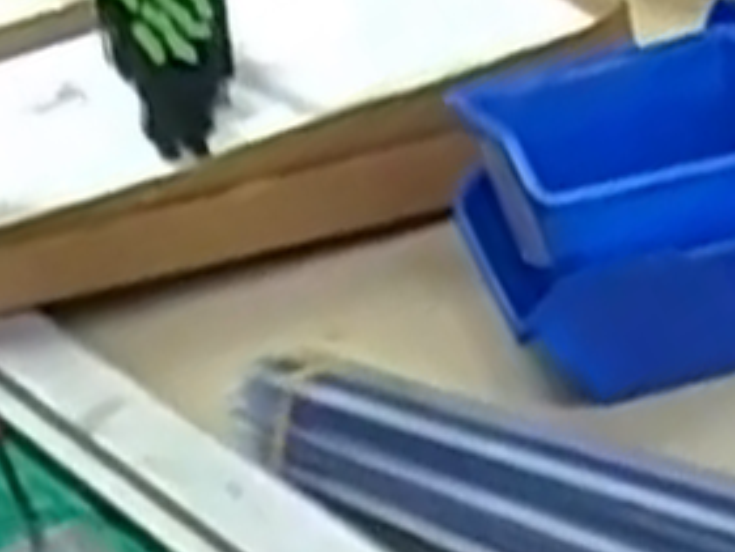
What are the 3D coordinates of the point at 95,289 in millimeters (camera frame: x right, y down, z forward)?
(-112, 5, 861)

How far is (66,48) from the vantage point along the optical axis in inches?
41.55

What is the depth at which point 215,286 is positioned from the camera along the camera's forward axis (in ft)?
2.944

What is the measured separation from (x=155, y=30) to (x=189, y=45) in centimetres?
2.1

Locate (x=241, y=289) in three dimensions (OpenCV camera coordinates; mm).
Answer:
(-54, 5, 898)

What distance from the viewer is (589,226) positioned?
0.701 m

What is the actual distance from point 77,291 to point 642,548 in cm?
33.6

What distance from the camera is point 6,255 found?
32.87 inches

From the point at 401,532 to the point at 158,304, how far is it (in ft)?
0.881

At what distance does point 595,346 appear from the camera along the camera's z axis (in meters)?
0.732

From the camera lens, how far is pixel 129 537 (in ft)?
2.313

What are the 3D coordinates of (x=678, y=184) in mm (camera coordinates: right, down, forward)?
(106, -31, 697)

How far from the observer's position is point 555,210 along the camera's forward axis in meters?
0.691

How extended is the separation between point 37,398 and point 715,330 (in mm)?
255

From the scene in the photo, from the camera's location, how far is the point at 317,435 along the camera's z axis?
2.325 ft

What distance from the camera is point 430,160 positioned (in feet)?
2.874
